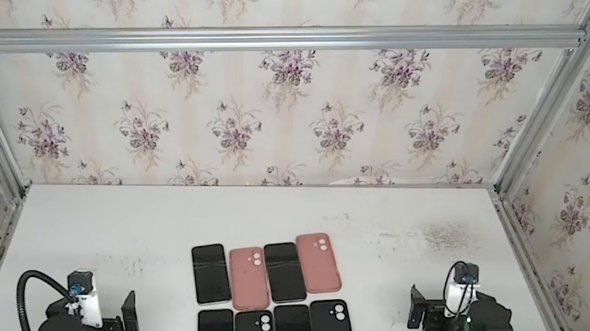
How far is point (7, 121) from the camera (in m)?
1.171
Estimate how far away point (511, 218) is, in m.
1.256
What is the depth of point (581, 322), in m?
1.038
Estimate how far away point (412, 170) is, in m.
1.274
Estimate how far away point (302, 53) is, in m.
1.067
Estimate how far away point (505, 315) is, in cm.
73.7
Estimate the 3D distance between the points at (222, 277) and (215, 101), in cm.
39.7
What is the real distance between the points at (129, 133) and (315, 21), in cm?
48.0
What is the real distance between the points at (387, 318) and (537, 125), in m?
0.563
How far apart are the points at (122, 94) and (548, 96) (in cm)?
91.0
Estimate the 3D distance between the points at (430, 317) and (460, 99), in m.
0.541
